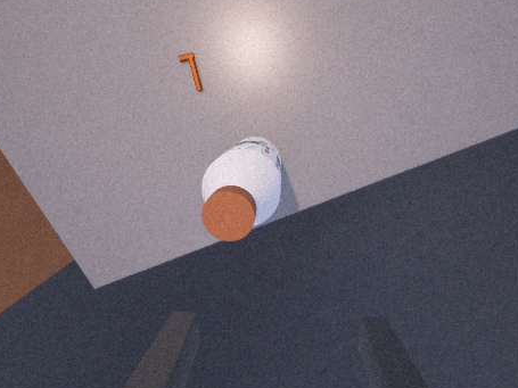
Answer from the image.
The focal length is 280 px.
Input: What's the distance from the claw tips to the hex key?
Output: Measured from the fingertips, the hex key is 10.9 in away.
Input: Does the bottle lie on the left-hand or right-hand side of the gripper?
Output: To grasp the bottle, the jaws have to slide left.
Input: Find how much the spot at pixel (426,38) is above or below the end effector axis, per the wrist camera.
Output: To bring the jaws onto the spot at pixel (426,38) vertically in the wrist view, the gripper should travel 5.5 in up.
Input: Would the gripper still be short of the spot at pixel (177,230) after advancing 17 in in the direction it points? Reply YES or NO.
Output: NO
Input: you need to point at the bottle - up or down in your camera picture?
Output: Aiming the end effector at the bottle requires, in the camera image, a move up.
Input: For the next grasp on the spot at pixel (177,230), shift left or shift right?
Output: The side of the gripper that the spot at pixel (177,230) is on is the left.
